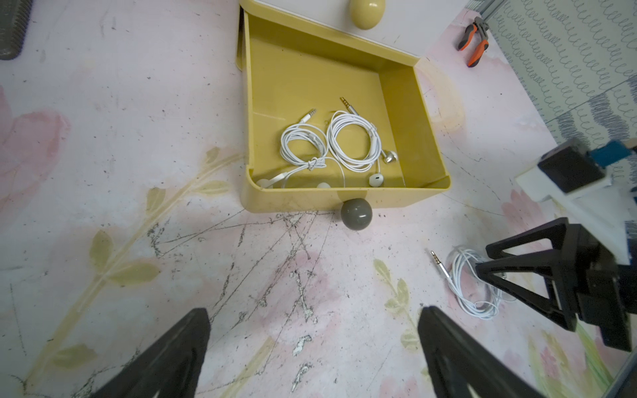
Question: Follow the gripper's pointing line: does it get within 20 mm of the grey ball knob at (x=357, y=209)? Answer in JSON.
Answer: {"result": false}

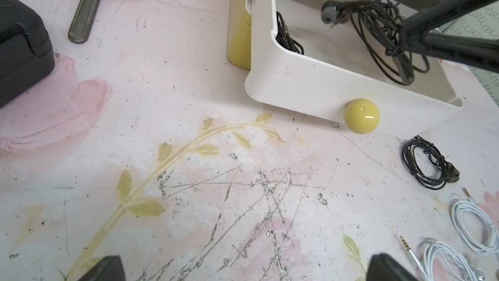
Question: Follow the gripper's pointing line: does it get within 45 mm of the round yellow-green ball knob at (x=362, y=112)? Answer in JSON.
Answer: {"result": false}

